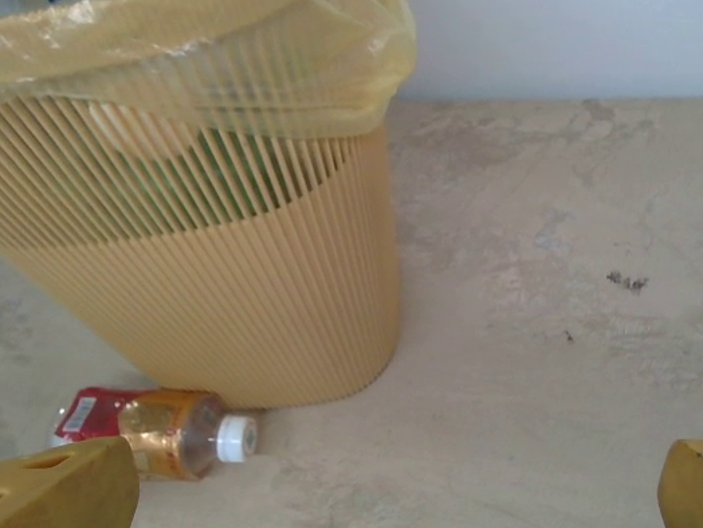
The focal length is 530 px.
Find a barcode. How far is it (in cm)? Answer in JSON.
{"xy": [77, 421], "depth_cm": 34.7}
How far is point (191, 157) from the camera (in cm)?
22.0
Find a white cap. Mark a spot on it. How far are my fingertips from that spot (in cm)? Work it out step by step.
Where the fingertips would meet: at (397, 464), depth ~ 9.4 cm
White cap: at (238, 431), depth ~ 34.8 cm
Forward = object depth - fingertip depth = 34.8 - 9.4 = 25.4 cm
Right of the fingertips ~ -10.4 cm
Down from the fingertips ~ 7.1 cm
Straight-line distance = sqrt(forward**2 + right**2 + down**2) = sqrt(25.4**2 + (-10.4)**2 + 7.1**2) = 28.4 cm
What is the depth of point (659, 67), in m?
0.569
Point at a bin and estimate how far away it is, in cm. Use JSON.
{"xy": [177, 159], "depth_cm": 21.9}
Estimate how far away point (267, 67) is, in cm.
19.5
